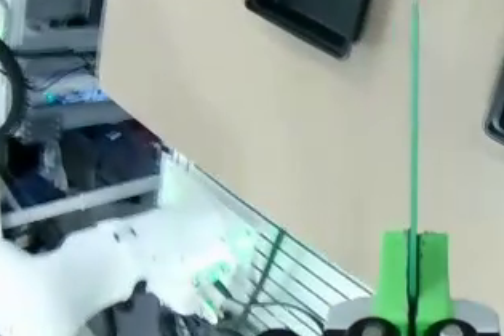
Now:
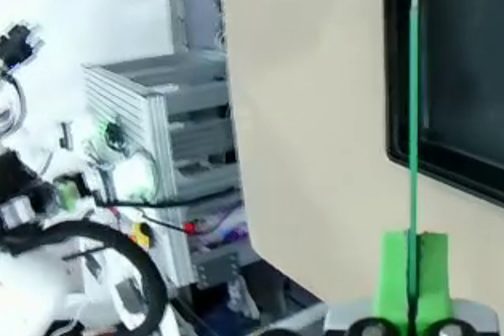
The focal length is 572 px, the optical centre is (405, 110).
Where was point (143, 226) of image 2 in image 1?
out of view
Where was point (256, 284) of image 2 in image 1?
[70, 157]
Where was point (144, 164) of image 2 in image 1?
out of view
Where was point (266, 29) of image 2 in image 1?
out of view
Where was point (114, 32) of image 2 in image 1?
out of view
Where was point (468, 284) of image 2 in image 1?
[282, 119]
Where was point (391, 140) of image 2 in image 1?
out of view
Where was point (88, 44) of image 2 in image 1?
out of view
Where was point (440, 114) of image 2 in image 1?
out of view
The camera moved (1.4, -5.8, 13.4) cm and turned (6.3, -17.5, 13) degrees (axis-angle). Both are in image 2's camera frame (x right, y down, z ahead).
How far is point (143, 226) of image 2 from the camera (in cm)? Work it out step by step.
Match in image 1: out of view, so can't triangulate
Depth ≈ 170.6 cm
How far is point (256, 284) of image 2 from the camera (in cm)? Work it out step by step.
Match in image 1: (70, 157)
Lens distortion: too large to triangulate
Depth ≈ 243.1 cm
